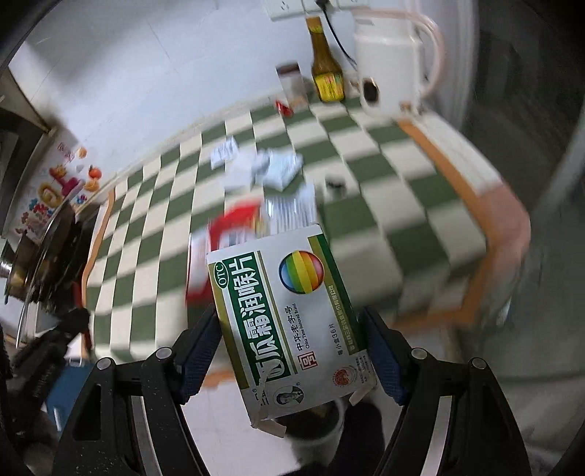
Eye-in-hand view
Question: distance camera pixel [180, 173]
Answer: 55.6 centimetres

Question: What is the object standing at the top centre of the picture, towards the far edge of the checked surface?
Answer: It is a brown bottle with a yellowish label.

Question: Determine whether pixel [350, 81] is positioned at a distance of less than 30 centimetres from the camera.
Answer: no

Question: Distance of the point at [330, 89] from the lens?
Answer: 46.5 centimetres

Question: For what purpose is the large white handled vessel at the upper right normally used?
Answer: Holding and pouring liquids

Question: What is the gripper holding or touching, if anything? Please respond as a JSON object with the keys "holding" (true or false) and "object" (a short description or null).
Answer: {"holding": true, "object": "green and white packet with a rainbow-coloured ball logo"}

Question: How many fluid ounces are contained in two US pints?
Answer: Two US pints contain 32 US fluid ounces.

